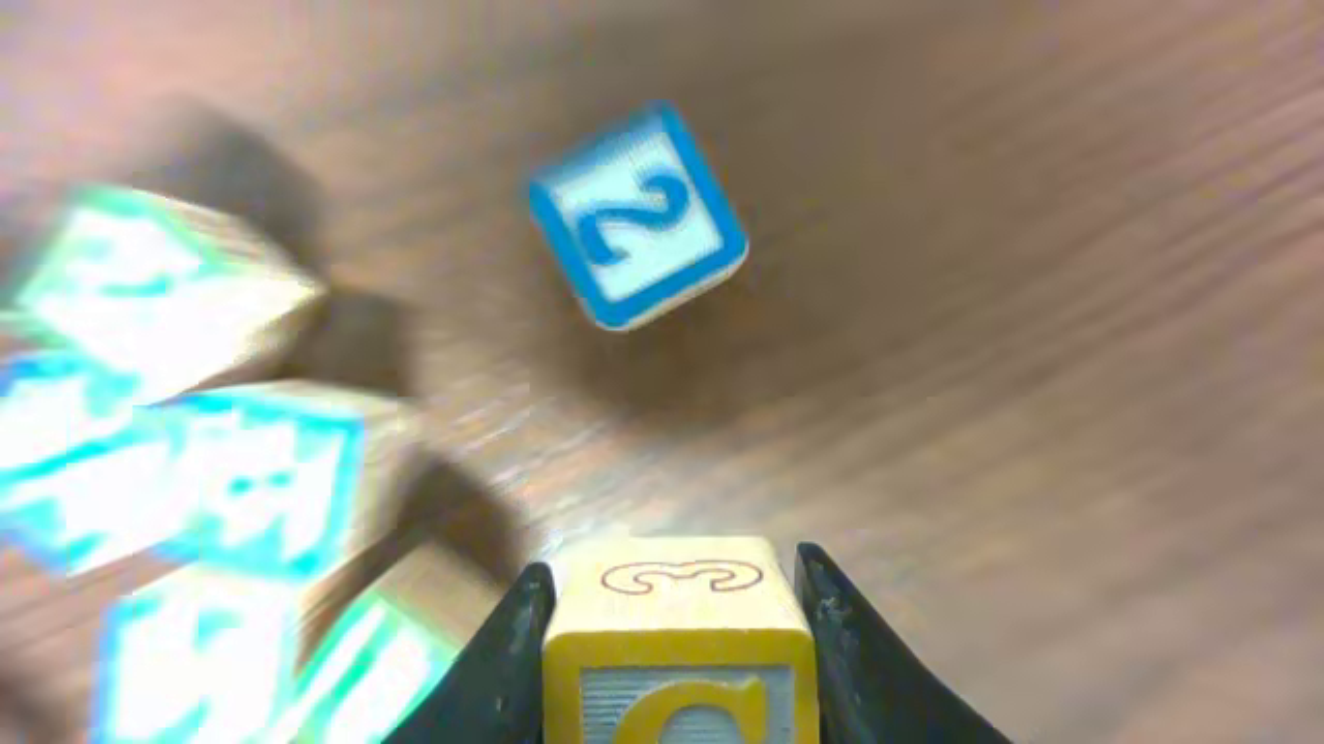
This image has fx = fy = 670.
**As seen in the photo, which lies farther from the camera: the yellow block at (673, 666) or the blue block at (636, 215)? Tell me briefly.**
It's the blue block.

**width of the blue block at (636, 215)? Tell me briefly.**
It's about 3.1 cm across.

